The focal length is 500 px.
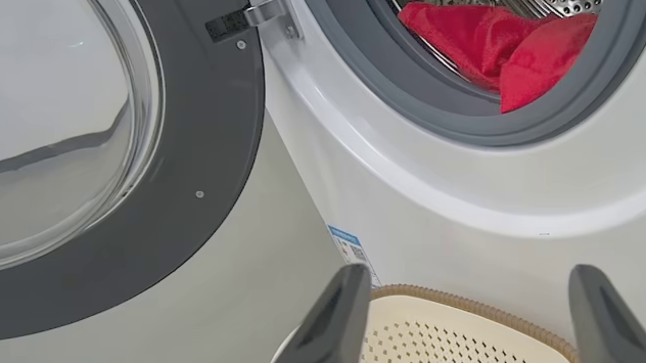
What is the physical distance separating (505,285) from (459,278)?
6.4 centimetres

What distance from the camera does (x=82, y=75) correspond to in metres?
0.434

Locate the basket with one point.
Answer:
(454, 362)

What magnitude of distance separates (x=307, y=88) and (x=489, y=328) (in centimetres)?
29.3

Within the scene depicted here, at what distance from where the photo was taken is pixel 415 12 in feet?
1.464

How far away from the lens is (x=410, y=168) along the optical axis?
1.556 ft

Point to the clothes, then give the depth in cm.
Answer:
(506, 44), 40.9 cm

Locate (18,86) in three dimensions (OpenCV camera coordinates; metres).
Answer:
(-0.215, -0.068, 0.423)

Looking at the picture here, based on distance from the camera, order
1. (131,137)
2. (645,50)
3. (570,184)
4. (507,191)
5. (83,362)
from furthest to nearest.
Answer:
(83,362)
(131,137)
(507,191)
(570,184)
(645,50)

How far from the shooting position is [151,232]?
511 millimetres

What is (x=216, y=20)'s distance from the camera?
45.3cm

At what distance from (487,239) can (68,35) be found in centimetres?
36.0

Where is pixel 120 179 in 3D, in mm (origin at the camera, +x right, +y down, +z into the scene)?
(-168, -1, 480)

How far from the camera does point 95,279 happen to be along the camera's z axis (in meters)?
0.513

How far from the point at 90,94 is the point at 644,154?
16.15 inches

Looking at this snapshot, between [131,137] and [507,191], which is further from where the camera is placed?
[131,137]

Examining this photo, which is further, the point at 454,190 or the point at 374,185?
the point at 374,185

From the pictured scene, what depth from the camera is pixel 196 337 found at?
2.569 feet

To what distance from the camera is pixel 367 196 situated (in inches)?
21.32
